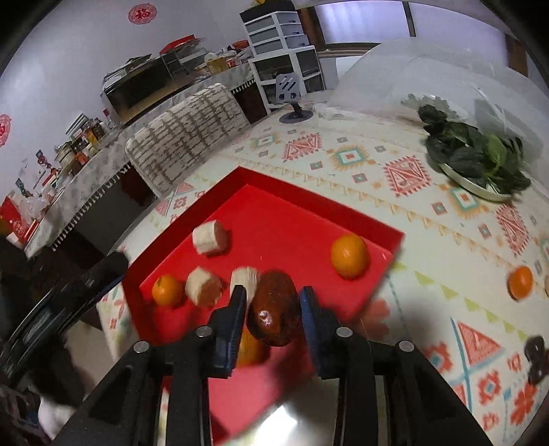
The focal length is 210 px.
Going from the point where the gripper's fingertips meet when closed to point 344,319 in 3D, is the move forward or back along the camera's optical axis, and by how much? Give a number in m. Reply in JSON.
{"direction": "forward", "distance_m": 0.027}

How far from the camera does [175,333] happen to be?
0.620 ft

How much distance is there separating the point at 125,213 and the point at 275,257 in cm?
160.4

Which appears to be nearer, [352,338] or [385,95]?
[352,338]

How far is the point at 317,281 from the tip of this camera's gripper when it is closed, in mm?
68

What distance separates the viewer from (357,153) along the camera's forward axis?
0.287 metres

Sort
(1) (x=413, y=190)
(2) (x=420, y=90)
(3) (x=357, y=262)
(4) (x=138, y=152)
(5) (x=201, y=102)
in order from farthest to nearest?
(5) (x=201, y=102), (4) (x=138, y=152), (2) (x=420, y=90), (1) (x=413, y=190), (3) (x=357, y=262)

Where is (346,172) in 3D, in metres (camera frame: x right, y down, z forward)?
(0.103, -0.089, 0.267)

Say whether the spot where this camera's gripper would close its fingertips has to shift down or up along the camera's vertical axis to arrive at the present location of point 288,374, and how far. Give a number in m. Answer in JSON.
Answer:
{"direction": "down", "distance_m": 0.073}

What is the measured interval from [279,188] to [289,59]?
1257 millimetres

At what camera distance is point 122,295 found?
0.250 m

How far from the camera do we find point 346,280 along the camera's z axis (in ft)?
0.577

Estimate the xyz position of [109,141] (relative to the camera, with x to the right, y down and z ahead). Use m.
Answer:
(-0.830, -0.492, 0.762)

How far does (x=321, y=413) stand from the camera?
115mm

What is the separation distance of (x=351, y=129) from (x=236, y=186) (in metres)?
0.240

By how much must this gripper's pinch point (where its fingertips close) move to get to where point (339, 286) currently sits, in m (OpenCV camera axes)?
(0.058, 0.007, 0.046)

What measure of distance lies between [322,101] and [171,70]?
1.042 metres

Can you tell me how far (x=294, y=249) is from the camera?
21.2 centimetres

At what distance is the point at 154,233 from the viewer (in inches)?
12.32

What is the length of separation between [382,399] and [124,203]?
173.0 centimetres

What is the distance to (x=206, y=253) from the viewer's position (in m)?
0.228

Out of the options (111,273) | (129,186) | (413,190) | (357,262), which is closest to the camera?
(111,273)

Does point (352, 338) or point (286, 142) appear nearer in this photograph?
point (352, 338)

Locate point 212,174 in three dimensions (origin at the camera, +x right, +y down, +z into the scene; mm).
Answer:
(-108, -116, 369)

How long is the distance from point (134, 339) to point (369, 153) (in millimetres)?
418

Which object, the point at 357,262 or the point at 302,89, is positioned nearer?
the point at 357,262

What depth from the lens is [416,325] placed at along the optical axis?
0.132 metres
